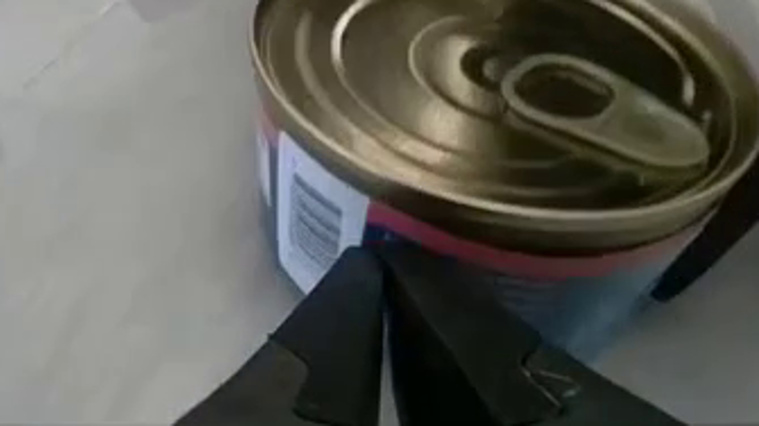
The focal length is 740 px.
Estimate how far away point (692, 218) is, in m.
0.10
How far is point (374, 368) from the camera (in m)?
0.07
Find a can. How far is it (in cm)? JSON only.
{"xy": [510, 121], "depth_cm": 11.4}
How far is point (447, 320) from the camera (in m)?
0.08
